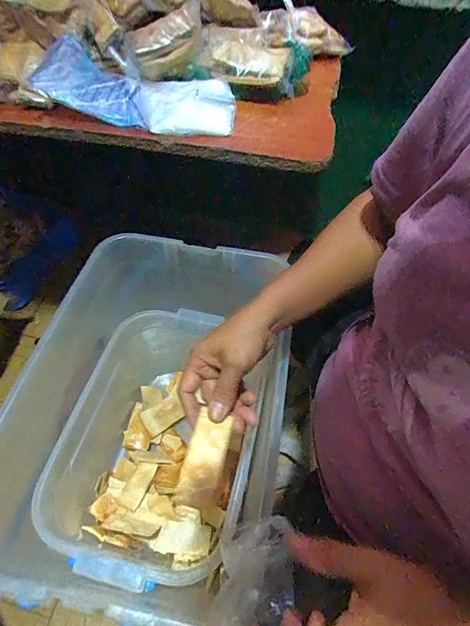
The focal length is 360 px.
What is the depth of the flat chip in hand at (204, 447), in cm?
33.0
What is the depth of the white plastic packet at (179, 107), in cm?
44.4
